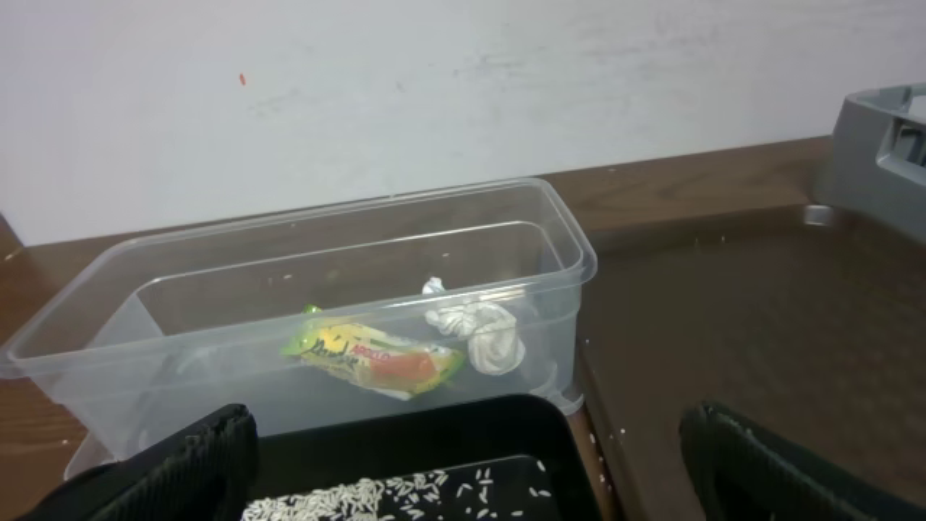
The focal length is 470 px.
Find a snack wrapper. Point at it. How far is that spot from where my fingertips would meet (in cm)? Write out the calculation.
Where the fingertips would meet: pixel (461, 428), depth ≈ 9.5 cm
Snack wrapper: pixel (397, 366), depth ≈ 26.3 cm
Ahead = object depth - fingertip depth = 26.3 - 9.5 = 16.8 cm
Right of the fingertips ≈ -3.8 cm
Down from the fingertips ≈ 2.5 cm
Straight-line distance = sqrt(ahead^2 + right^2 + down^2) = sqrt(16.8^2 + (-3.8)^2 + 2.5^2) = 17.4 cm
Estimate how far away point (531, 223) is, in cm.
35.3
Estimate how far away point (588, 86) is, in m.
0.570
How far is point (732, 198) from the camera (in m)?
0.504
